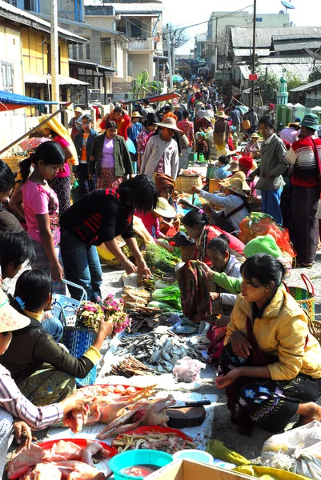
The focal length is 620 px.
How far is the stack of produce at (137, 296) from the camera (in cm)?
620.3
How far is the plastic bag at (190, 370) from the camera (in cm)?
462.9
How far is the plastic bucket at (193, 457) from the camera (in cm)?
306.8
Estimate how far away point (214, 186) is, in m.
11.28
